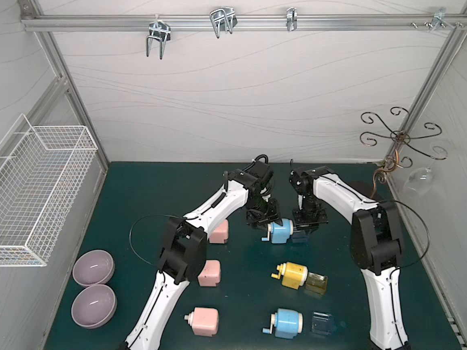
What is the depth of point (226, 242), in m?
0.991
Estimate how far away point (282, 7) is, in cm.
81.5
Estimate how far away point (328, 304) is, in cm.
87.6
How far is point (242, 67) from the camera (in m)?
0.943
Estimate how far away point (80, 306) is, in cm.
82.8
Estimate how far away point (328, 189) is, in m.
0.720
